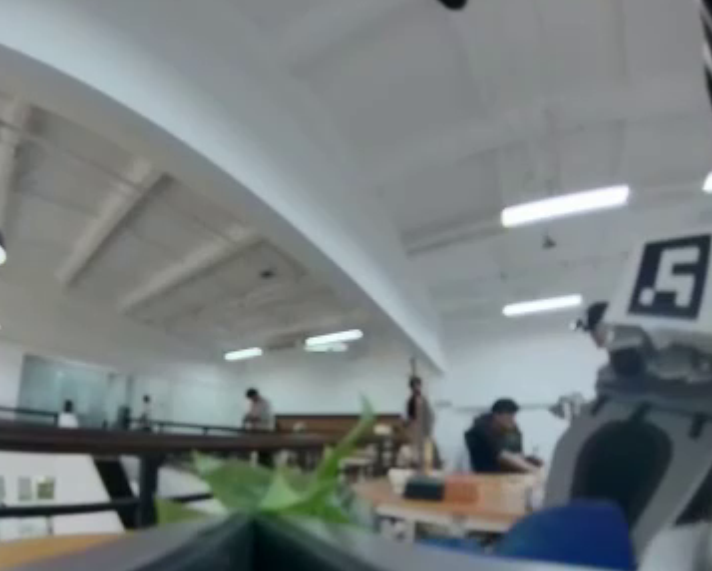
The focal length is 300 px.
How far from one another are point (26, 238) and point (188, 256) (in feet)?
8.875

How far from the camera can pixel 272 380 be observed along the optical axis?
21.899 ft

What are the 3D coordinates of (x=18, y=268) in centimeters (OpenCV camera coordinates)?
(-588.6, -78.3, 331.9)

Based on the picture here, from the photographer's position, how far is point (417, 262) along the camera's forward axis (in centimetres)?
461.7

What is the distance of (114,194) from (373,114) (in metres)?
3.087

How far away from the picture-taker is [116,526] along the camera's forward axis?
6.339ft

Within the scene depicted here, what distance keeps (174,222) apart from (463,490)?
4.186 meters

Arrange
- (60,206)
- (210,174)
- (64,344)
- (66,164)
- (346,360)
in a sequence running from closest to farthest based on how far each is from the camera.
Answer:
(210,174)
(66,164)
(60,206)
(64,344)
(346,360)

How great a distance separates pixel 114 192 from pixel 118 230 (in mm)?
695

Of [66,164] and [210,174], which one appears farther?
[66,164]

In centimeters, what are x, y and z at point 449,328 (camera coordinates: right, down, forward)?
(178.1, 75.6, 588.1)

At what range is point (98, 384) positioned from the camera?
433.7 cm

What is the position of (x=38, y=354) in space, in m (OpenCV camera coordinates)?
(-5.591, 0.917, 3.317)

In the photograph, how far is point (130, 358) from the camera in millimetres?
5021

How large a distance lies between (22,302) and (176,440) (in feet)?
19.360

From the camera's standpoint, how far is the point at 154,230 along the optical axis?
11.927 ft

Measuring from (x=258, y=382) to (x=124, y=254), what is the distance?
14.094 feet

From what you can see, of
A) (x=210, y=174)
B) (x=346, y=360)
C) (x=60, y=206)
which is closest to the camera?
(x=210, y=174)

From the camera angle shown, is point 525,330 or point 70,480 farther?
point 525,330

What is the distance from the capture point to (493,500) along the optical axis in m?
1.010

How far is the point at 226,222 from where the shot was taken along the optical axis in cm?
375.3

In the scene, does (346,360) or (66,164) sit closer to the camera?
(66,164)

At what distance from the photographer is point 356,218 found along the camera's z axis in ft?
9.336
